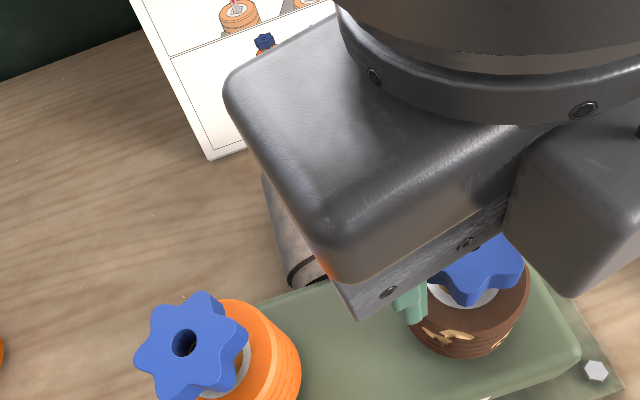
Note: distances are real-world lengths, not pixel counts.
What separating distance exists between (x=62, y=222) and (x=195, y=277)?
0.521 ft

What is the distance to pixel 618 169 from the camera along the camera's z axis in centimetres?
7.2

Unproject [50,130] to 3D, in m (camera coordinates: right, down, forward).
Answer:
(-0.295, -0.076, 0.497)

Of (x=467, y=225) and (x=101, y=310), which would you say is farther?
(x=101, y=310)

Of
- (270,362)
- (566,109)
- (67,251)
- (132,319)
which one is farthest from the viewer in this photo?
(67,251)

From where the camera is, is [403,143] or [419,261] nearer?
[403,143]

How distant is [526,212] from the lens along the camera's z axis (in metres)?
0.089

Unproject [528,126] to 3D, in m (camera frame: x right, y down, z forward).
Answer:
(0.034, -0.012, 0.074)

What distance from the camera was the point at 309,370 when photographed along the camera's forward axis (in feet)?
0.831

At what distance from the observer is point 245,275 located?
1.182ft

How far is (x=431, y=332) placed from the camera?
21.0cm

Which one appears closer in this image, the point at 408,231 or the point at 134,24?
the point at 408,231

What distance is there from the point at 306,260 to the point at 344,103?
0.701 feet

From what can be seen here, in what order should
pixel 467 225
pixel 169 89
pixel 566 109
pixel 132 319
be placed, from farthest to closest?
1. pixel 169 89
2. pixel 132 319
3. pixel 467 225
4. pixel 566 109

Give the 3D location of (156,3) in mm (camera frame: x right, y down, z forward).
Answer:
(-129, -155, 358)

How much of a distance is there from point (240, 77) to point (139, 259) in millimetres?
338

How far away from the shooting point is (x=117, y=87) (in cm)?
51.0

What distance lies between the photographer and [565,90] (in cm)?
6.2

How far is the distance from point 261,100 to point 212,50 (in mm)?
323

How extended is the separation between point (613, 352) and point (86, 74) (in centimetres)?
57.6

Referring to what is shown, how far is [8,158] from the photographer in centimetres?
48.9

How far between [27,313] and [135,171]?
0.152m

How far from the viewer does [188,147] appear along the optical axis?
0.442 m
